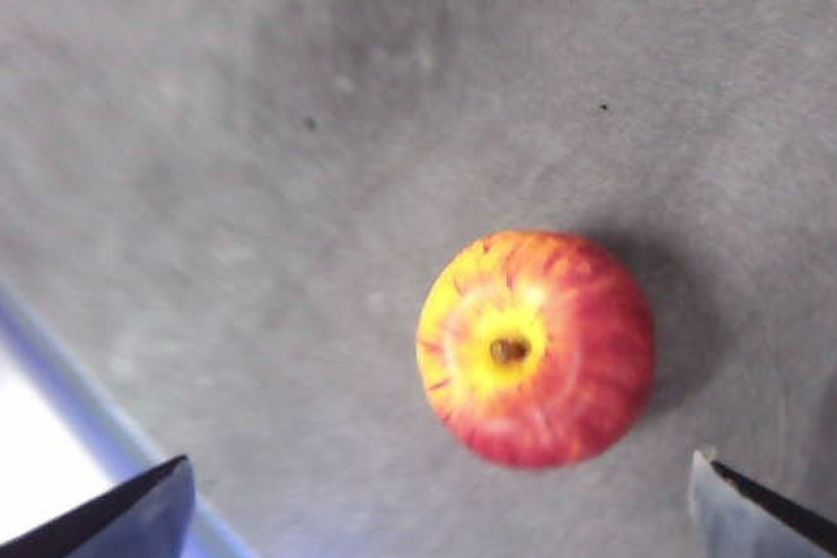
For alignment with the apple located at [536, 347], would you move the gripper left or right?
right
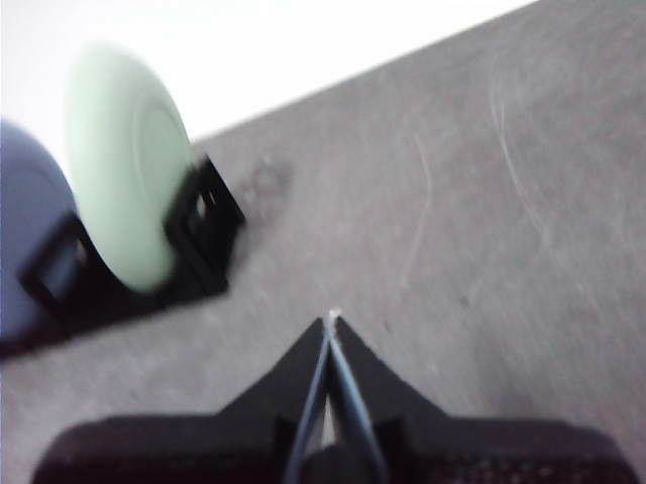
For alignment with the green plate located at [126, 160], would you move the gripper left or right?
left
